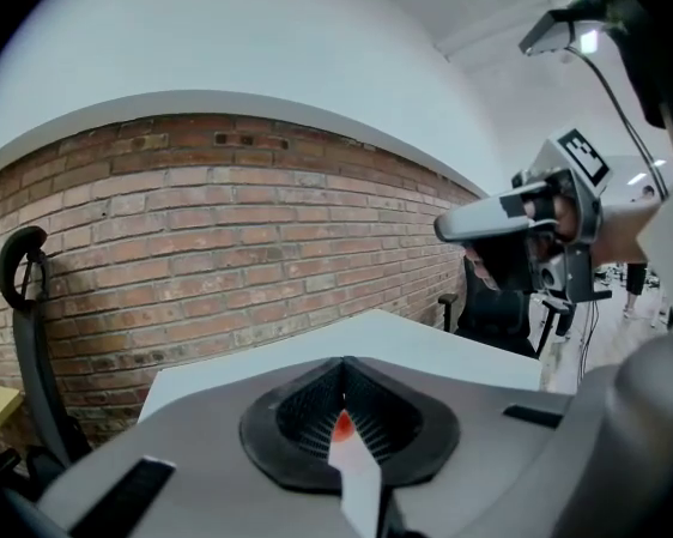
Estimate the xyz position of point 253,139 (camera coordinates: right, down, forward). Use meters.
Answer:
(-0.245, -0.379, 0.443)

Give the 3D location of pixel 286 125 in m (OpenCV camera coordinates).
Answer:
(-0.162, -0.460, 0.486)

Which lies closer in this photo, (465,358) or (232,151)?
(465,358)

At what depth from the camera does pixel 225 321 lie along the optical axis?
44.7 centimetres

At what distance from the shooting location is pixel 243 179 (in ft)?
1.47

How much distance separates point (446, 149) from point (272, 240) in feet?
3.22

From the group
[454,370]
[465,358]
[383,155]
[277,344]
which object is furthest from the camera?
[383,155]

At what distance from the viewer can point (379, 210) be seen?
0.71 m

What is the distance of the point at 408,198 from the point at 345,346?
0.73m

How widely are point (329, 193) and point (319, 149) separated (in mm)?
161

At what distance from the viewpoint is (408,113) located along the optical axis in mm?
596

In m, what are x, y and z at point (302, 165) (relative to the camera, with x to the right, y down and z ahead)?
(-0.110, -0.329, 0.533)

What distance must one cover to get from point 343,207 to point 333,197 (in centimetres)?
5.1

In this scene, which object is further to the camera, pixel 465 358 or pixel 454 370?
pixel 465 358

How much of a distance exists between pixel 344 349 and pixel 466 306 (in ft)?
3.46

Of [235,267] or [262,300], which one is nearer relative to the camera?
[235,267]

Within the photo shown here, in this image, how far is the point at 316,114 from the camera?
1.399 feet

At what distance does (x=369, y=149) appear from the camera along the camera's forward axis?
664 millimetres

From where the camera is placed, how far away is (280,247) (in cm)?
52.1

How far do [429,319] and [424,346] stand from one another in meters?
0.66

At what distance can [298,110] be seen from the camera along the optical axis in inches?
15.84

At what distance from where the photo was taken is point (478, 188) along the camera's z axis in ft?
3.61

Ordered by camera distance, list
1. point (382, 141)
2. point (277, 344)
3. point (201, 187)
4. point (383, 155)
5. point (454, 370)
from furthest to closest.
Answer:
1. point (383, 155)
2. point (382, 141)
3. point (277, 344)
4. point (201, 187)
5. point (454, 370)
